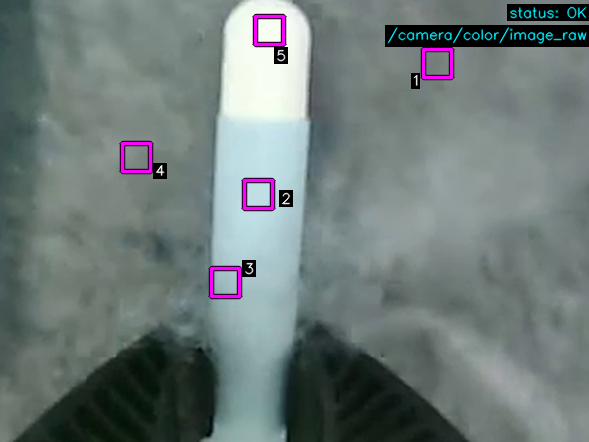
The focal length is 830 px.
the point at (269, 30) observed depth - 11 centimetres
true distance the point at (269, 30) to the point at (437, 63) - 2 centimetres
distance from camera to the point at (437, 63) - 11 centimetres
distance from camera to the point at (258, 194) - 12 centimetres
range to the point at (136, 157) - 12 centimetres
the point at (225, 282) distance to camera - 12 centimetres
